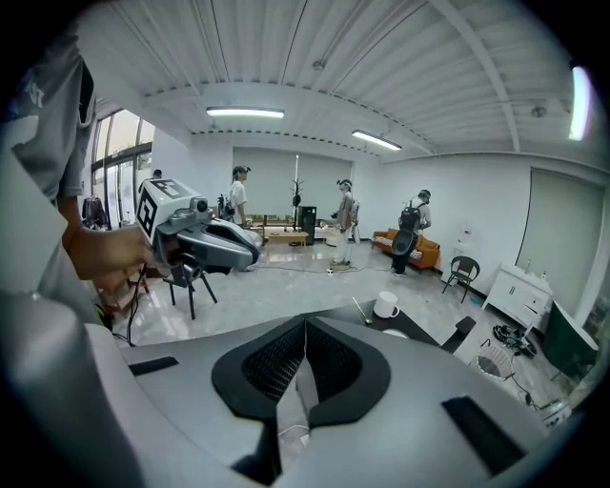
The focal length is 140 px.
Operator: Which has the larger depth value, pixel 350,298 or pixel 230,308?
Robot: pixel 350,298
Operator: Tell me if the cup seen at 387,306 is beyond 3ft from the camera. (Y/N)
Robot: N
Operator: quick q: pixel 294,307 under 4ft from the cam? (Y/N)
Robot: N
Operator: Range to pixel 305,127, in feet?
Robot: 8.8ft
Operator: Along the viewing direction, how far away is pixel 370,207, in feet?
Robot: 14.7ft
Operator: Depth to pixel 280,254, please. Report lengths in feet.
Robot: 10.1ft
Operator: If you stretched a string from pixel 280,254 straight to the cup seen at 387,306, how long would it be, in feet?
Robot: 8.9ft
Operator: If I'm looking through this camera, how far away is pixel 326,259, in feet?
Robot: 9.8ft
